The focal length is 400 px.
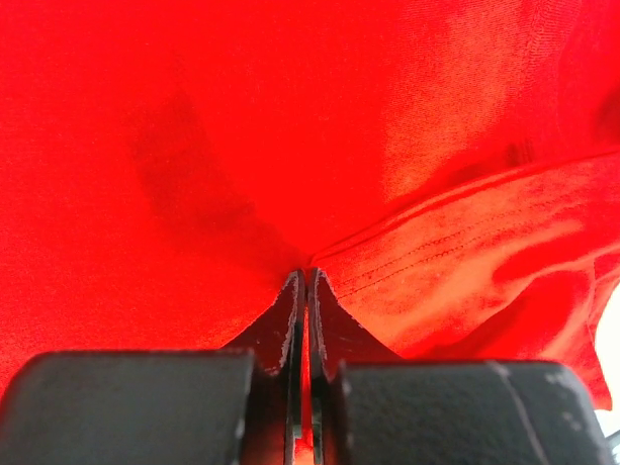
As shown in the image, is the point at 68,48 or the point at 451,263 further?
the point at 451,263

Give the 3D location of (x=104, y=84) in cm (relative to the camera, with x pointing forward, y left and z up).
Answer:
(9.9, 5.2, 3.7)

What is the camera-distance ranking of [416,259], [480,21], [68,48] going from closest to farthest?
1. [68,48]
2. [480,21]
3. [416,259]

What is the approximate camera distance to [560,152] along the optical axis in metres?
0.178

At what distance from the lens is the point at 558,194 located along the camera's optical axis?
0.183 m

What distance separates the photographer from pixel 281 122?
0.122m

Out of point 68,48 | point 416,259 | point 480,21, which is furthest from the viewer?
point 416,259

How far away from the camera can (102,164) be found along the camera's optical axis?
0.351 feet

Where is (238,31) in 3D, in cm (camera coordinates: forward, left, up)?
(10.6, 1.9, 5.4)

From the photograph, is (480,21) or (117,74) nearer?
(117,74)

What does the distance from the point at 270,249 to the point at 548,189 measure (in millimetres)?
132

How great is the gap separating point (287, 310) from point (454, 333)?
0.441 feet

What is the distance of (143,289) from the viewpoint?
127 mm

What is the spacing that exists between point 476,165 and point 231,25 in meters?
0.110

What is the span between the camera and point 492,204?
6.76 inches

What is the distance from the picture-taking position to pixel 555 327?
219 mm

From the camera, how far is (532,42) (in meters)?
0.146

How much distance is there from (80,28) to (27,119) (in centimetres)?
2.6

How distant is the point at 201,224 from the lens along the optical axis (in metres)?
0.126

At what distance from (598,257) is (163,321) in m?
0.225

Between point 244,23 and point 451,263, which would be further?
point 451,263

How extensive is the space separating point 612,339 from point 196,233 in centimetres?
32.7

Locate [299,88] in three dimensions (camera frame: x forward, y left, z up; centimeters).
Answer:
(11.9, 0.3, 4.4)
